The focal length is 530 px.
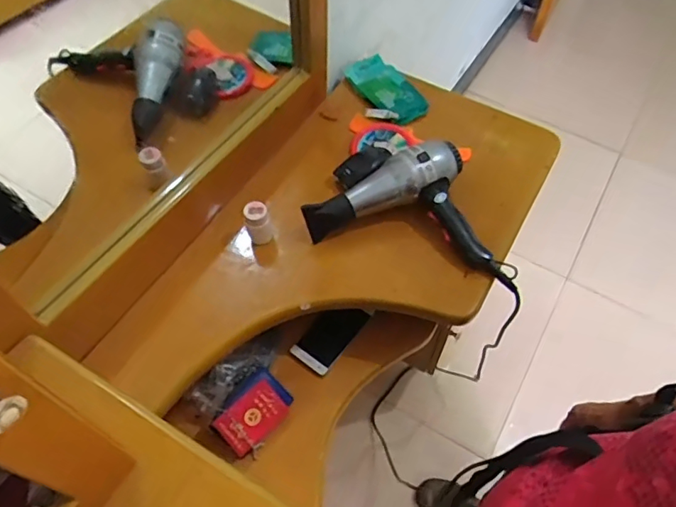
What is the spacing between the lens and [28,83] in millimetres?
1789

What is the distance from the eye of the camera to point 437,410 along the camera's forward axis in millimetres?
1361

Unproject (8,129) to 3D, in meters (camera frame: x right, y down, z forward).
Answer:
(-1.066, -0.403, 1.768)

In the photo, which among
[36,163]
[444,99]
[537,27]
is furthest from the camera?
[537,27]

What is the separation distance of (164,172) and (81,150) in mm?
133

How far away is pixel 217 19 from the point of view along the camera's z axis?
1099 mm

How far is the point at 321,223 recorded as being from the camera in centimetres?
77.7

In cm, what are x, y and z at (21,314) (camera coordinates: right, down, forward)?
(-33.5, 6.5, 57.7)

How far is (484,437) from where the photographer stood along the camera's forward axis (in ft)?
4.381

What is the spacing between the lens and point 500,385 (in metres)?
1.361

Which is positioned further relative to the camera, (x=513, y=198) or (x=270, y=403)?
(x=513, y=198)

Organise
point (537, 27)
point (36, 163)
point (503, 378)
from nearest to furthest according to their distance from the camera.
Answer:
point (503, 378) → point (36, 163) → point (537, 27)

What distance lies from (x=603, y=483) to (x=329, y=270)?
54.3 centimetres

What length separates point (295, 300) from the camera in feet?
2.655

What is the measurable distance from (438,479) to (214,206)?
33.72 inches

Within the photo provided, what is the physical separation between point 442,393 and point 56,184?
148.8 centimetres

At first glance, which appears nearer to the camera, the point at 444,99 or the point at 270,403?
the point at 270,403

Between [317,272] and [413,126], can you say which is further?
[413,126]

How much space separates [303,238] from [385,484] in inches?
28.71

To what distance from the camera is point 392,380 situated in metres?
1.364

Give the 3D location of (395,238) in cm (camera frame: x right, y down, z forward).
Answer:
(8.6, -2.3, 78.5)

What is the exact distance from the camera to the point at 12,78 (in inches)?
69.55

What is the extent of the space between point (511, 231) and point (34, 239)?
839 mm
